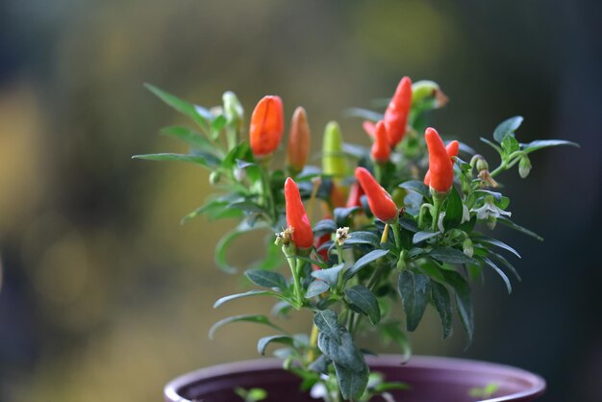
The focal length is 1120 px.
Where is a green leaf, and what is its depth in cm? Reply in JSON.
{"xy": [181, 158], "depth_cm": 39.6}
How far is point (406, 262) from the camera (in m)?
0.38
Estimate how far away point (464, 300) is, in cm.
38.8
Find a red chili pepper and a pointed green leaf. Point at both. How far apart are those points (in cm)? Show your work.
Red chili pepper: pixel (297, 216), depth ≈ 38.2 cm
Pointed green leaf: pixel (242, 319), depth ≈ 40.8 cm
Offset across the image ≈ 4.3 cm
Depth offset = 40.8 - 38.2 = 2.6 cm
Straight-line distance = sqrt(offset across the image^2 + depth offset^2) = sqrt(4.3^2 + 2.6^2) = 5.0 cm
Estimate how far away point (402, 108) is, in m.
0.43
